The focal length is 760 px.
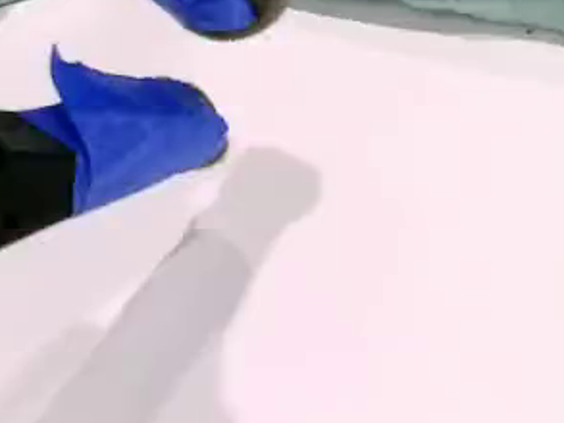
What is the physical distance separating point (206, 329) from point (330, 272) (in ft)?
0.074

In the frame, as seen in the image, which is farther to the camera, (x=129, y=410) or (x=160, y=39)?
(x=160, y=39)

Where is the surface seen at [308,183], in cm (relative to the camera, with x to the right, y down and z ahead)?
(0.5, -0.5, 13.3)

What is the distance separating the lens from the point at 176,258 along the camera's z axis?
13.5 cm

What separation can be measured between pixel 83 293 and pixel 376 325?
0.056 meters

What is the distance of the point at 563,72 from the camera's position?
0.411 ft

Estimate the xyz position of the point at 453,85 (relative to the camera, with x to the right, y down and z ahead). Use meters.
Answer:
(0.030, -0.022, 0.132)

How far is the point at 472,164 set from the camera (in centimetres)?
12.2

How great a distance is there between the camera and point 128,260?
13.9 centimetres

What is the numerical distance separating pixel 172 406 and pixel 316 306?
0.028 m

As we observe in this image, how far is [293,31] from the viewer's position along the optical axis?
15.4 cm

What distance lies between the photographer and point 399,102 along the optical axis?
0.442 ft

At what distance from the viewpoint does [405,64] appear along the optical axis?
0.139 m

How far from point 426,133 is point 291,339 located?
0.042 metres

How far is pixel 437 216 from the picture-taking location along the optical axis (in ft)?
0.394

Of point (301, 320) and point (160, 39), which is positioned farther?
point (160, 39)

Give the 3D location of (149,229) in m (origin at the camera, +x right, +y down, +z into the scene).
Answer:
(-0.025, 0.003, 0.141)

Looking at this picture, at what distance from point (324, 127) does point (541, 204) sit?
1.64 inches

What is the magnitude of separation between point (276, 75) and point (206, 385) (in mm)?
63

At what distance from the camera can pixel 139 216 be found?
0.143m
